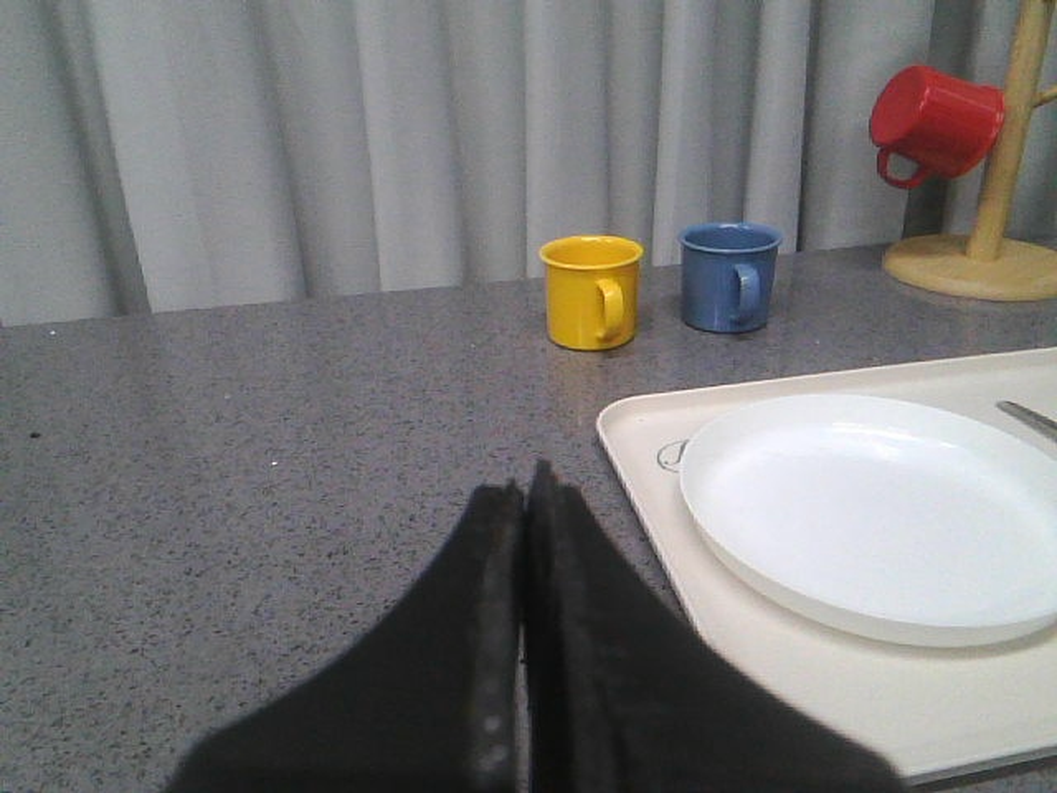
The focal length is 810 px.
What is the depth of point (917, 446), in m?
0.437
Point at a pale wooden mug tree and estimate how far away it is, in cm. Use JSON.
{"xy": [985, 265], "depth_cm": 69.4}
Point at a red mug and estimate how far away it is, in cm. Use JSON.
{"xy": [937, 119], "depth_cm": 61.6}
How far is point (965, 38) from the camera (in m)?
0.750
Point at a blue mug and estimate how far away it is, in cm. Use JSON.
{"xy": [729, 256], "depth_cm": 58.1}
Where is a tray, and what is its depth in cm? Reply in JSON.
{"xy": [945, 711], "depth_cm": 29.0}
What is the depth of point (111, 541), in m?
0.405
